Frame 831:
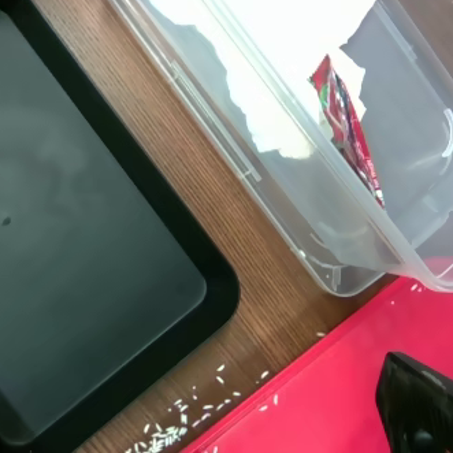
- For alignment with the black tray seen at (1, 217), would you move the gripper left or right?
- Left.
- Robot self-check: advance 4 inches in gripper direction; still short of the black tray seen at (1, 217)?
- Yes.
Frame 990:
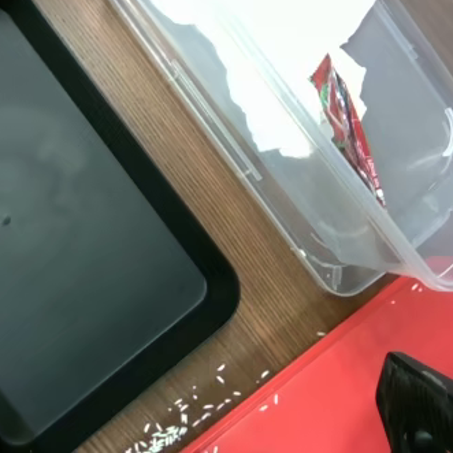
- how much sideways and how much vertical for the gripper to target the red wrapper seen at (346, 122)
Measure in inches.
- Right: 4.4 inches, up: 0.2 inches.
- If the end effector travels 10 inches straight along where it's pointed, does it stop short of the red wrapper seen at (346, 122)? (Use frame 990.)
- No.
